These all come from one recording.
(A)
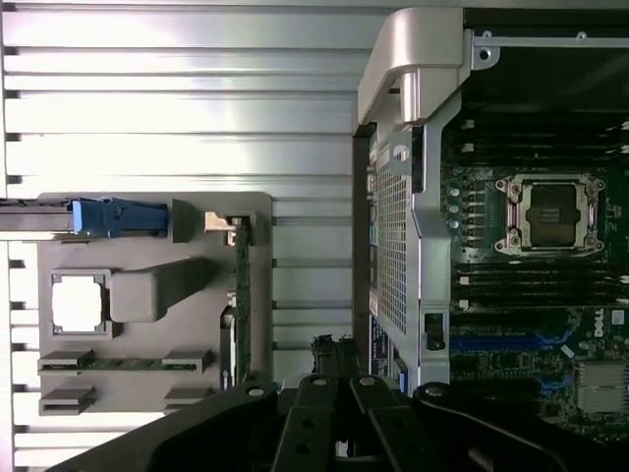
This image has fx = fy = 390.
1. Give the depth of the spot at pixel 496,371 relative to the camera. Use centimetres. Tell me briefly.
Estimated at 35.6 cm.
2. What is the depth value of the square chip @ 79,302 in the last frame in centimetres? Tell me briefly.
Close to 34.5 cm.
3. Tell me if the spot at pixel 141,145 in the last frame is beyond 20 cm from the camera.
yes
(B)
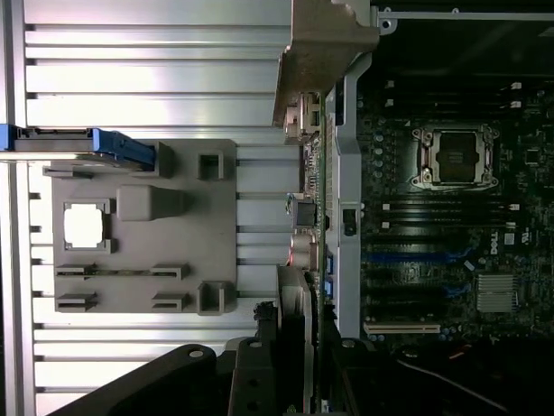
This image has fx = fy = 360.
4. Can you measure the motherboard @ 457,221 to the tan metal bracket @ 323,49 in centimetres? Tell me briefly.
36.9 cm or so.
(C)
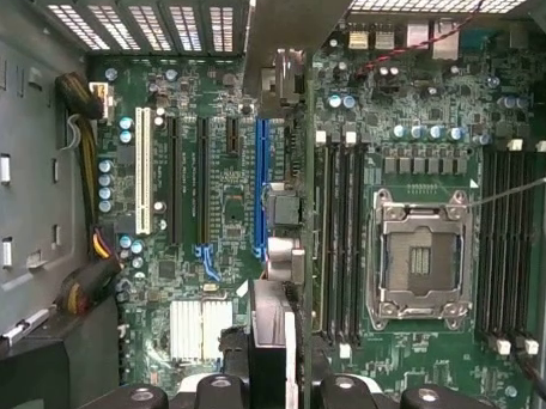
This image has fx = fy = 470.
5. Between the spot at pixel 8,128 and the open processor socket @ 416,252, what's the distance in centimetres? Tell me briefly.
It comes to 27.1 cm.
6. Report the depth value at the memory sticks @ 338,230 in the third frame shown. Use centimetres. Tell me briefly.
34.0 cm from the camera.
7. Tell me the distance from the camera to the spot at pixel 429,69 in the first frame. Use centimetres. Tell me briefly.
About 20.0 cm.
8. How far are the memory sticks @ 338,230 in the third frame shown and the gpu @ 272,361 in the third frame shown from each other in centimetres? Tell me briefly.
About 22.6 cm, straight-line.
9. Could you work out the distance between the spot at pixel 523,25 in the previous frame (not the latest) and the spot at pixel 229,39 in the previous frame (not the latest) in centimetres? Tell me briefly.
It comes to 29.4 cm.
